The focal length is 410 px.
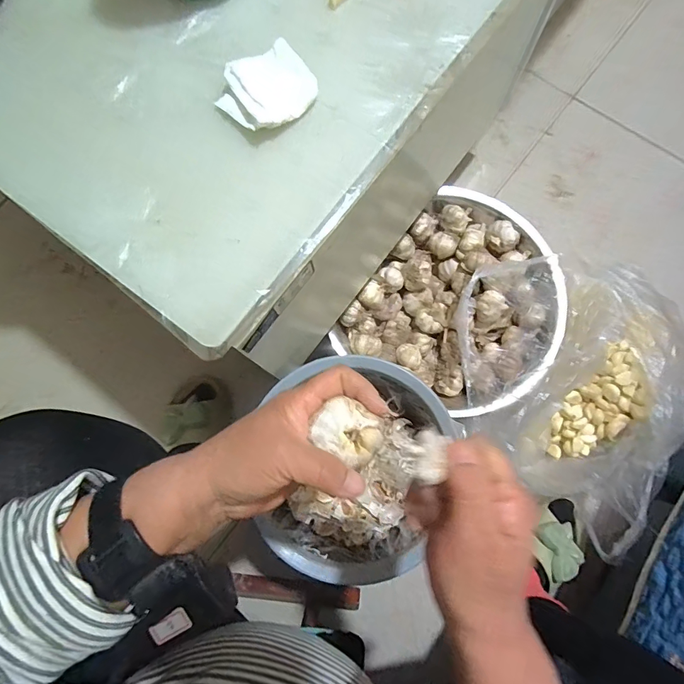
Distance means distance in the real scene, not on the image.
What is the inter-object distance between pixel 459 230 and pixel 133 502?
2.017 feet

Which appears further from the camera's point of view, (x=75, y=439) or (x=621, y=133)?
(x=621, y=133)

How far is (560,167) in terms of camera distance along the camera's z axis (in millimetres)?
816

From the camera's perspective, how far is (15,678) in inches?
8.59

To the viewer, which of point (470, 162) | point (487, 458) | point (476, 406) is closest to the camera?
point (487, 458)

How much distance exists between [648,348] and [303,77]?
54.6 centimetres

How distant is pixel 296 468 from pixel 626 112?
40.08 inches

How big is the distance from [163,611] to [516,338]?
579 millimetres

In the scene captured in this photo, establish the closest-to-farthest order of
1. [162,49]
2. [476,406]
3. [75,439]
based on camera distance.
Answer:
[75,439] → [162,49] → [476,406]

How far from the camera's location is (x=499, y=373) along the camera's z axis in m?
0.629

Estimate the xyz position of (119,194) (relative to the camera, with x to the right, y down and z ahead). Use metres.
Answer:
(-0.178, -0.118, 0.327)

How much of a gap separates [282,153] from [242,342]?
16.3 cm

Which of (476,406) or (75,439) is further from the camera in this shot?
(476,406)

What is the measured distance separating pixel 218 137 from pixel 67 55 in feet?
0.477

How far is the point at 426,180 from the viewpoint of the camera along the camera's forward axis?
2.030 feet

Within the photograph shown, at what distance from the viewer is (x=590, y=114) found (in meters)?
0.821

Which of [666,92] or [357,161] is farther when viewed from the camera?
[666,92]

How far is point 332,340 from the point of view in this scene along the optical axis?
0.632 metres

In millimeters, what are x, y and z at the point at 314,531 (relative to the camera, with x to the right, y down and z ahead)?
(-34, 236, 508)

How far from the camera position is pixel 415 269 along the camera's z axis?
654 millimetres

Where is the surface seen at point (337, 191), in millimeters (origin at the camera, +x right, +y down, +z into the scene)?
(-4, -123, 333)

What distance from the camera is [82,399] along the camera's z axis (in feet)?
2.642

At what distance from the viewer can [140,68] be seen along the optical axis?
353 mm
